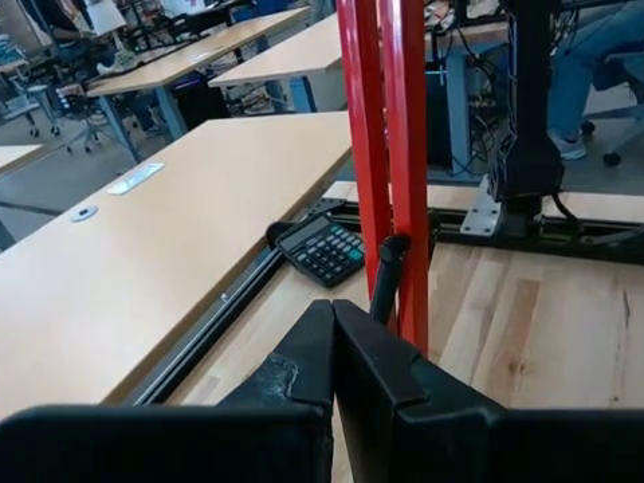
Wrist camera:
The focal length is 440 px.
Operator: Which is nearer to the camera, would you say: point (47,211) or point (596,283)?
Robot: point (596,283)
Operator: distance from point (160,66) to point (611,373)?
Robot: approximately 127.7 in
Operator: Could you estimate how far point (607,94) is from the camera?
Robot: approximately 101.9 in
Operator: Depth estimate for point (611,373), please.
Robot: approximately 19.3 in
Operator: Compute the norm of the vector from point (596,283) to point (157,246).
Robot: approximately 31.9 in
